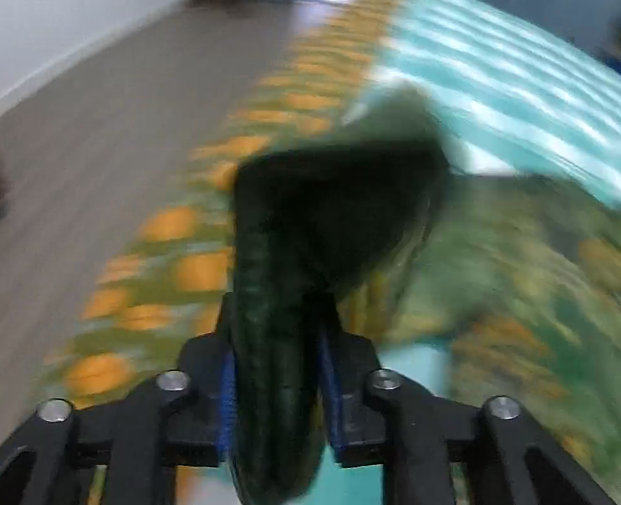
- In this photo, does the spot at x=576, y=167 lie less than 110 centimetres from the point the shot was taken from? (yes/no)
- Yes
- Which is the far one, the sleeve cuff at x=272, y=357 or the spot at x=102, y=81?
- The spot at x=102, y=81
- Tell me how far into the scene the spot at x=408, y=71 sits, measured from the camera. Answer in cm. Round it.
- ~69 centimetres
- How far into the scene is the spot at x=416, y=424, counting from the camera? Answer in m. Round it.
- ~0.07 metres
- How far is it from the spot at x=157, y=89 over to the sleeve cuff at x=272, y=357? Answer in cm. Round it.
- ~158 centimetres
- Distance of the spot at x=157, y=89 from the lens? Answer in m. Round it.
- ~1.39 metres
